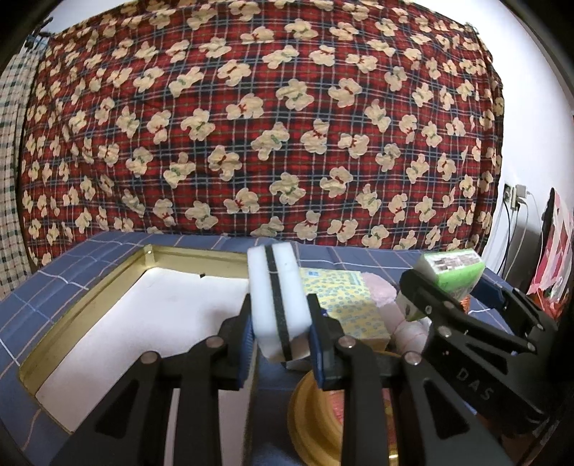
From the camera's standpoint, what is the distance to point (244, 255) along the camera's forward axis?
30.8 cm

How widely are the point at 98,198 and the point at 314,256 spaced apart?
1.970ft

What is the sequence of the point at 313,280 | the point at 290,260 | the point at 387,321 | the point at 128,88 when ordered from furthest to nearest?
the point at 128,88 > the point at 313,280 > the point at 387,321 > the point at 290,260

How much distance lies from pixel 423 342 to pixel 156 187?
541mm

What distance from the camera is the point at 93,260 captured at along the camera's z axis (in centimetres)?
32.0

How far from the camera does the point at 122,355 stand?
15.4 cm

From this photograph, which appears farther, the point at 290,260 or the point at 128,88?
the point at 128,88

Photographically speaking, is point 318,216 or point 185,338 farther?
point 318,216

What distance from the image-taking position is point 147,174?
41.1 cm

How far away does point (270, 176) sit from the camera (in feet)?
1.453

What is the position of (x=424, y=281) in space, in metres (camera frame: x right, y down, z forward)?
(0.088, 0.022, 0.112)

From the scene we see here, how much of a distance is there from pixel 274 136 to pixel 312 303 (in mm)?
387

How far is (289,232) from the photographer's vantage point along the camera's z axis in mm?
511

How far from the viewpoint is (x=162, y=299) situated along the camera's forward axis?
25.0 cm

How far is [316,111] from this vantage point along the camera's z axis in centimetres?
38.7

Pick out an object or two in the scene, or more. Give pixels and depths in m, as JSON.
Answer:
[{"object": "white sponge", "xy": [278, 305], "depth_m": 0.099}, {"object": "yellow dotted tissue pack", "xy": [341, 305], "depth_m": 0.205}]

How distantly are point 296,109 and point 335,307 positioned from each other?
14.99 inches

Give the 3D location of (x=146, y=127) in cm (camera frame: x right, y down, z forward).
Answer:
(-29.6, -26.0, 36.7)
